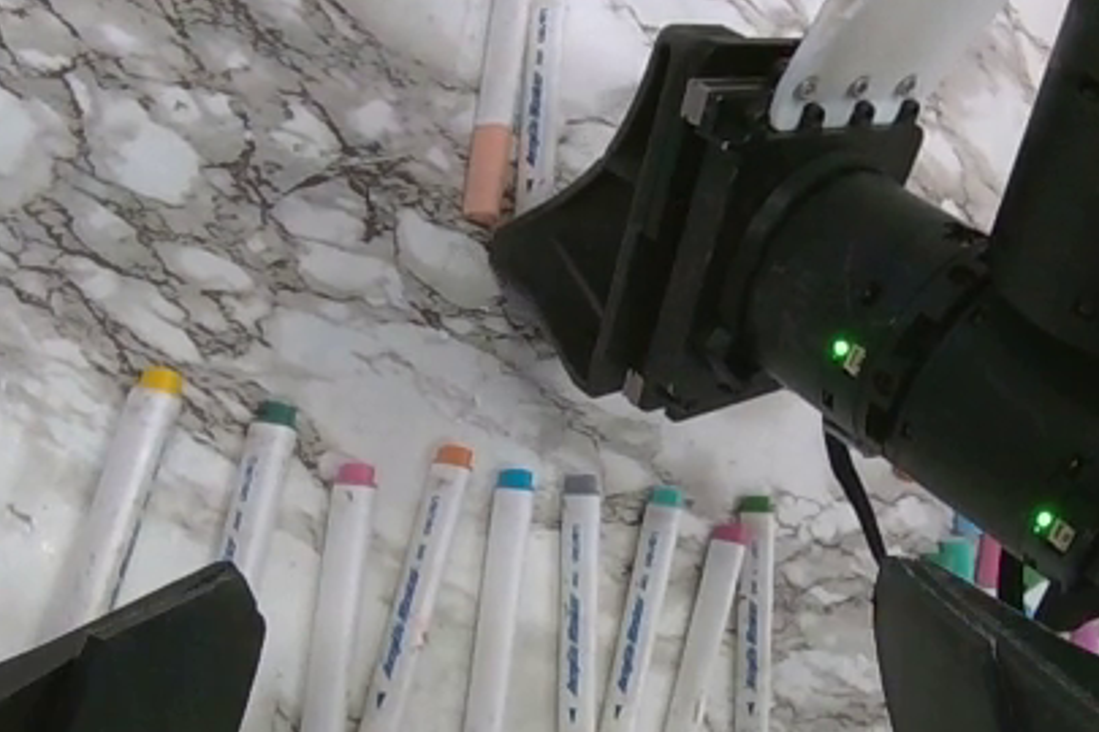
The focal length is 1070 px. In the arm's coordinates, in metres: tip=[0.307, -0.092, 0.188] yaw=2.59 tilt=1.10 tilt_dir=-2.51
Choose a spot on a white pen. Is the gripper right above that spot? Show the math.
White pen: at (511, 505)
Where the gripper would land: (201, 571)
Offset right in the image ≈ 0.093 m
Offset up in the image ≈ 0.019 m
Image right, in the arm's axes = (cos(yaw), sin(yaw)) = (cos(2.59), sin(2.59)) = (-0.852, 0.524)
Image up, in the arm's axes = (-sin(yaw), cos(yaw)) = (-0.524, -0.852)
Move = offset right · image right + offset up · image up = 0.093 · (-0.852, 0.524) + 0.019 · (-0.524, -0.852) = (-0.089, 0.033) m
Goal = tip + move = (0.307, -0.092) + (-0.089, 0.033) = (0.218, -0.059) m
Length of the move = √((-0.089)² + 0.033²) = 0.095 m
Lined up (within 0.02 m)? 0.095 ≥ 0.02, so no
